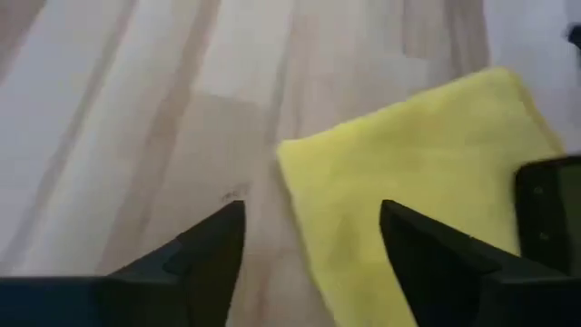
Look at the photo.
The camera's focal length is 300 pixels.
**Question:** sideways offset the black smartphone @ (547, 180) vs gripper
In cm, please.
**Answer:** right 12.4

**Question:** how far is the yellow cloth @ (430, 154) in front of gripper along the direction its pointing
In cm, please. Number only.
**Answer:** 5.9

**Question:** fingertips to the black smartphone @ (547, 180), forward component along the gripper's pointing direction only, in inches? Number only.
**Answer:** 1.7

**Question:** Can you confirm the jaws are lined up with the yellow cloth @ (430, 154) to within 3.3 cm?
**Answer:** No.

